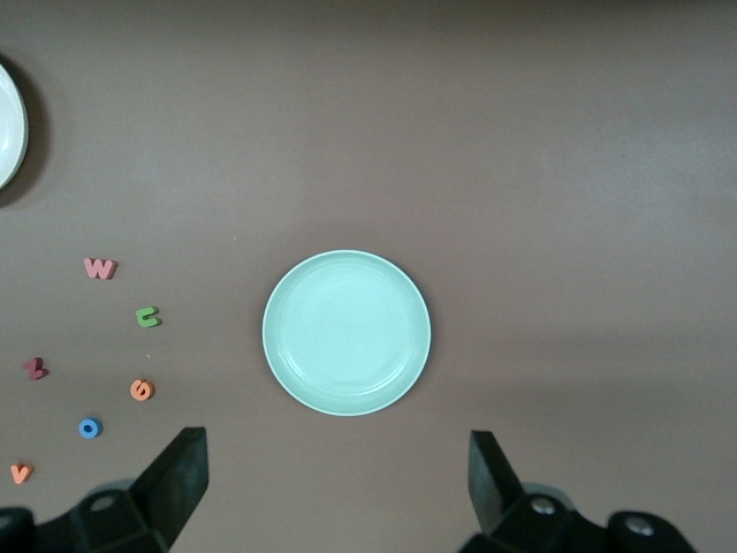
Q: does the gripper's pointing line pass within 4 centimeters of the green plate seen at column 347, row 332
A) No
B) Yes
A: A
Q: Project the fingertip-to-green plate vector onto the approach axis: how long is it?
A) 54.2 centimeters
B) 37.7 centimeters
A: B
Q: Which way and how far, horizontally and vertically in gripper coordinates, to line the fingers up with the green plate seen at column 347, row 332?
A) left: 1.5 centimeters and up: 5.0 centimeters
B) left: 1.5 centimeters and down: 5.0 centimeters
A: B
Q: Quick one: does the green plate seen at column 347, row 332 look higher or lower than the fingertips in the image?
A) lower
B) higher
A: B
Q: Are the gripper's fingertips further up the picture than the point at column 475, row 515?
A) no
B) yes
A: B
